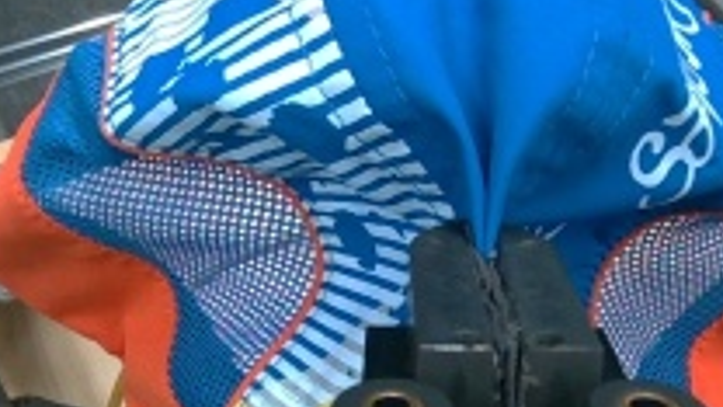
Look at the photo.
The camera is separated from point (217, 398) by 129 millimeters.
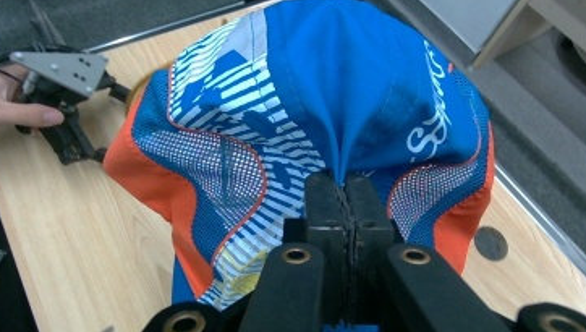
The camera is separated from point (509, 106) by 1461 millimeters.
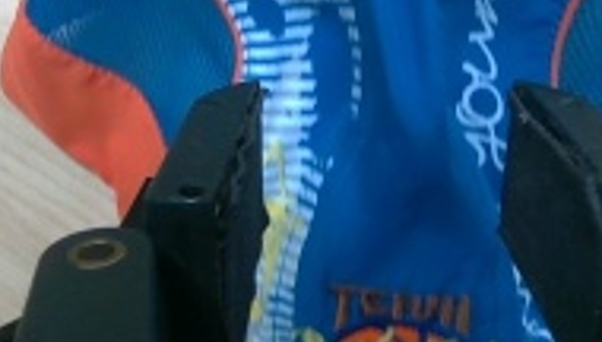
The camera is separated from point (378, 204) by 137 millimeters.
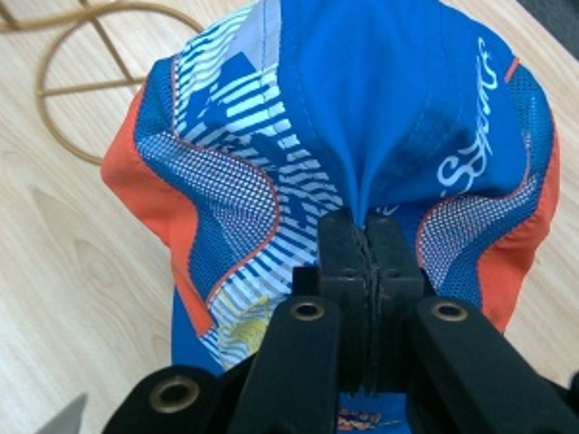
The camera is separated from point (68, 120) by 362 millimeters.
